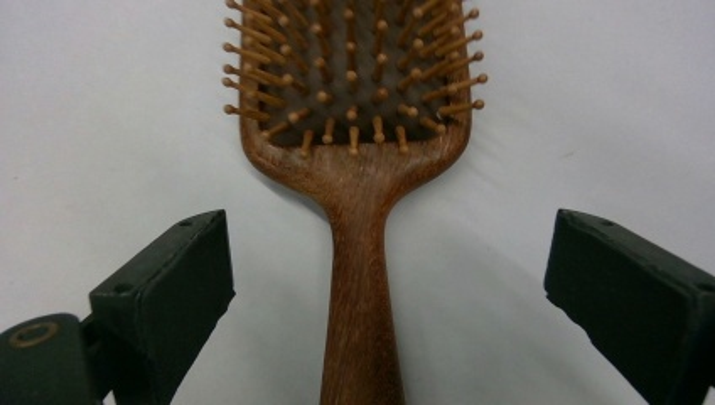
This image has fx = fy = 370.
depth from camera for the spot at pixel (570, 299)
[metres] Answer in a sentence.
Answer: Seen from the camera, the spot at pixel (570, 299) lies at a depth of 0.086 metres.
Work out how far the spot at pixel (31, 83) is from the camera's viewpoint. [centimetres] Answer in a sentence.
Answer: The estimated depth of the spot at pixel (31, 83) from the camera is 15.2 centimetres.
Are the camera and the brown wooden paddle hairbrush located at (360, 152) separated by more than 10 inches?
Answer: No.
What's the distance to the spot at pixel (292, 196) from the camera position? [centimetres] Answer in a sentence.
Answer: Measured from the camera, the spot at pixel (292, 196) is 14.1 centimetres away.
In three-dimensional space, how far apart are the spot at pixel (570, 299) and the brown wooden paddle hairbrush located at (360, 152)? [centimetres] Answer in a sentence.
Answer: From the spot at pixel (570, 299) to the brown wooden paddle hairbrush located at (360, 152) it is 7.4 centimetres.
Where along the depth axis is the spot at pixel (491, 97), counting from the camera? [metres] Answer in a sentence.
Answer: The spot at pixel (491, 97) has a depth from the camera of 0.146 metres.
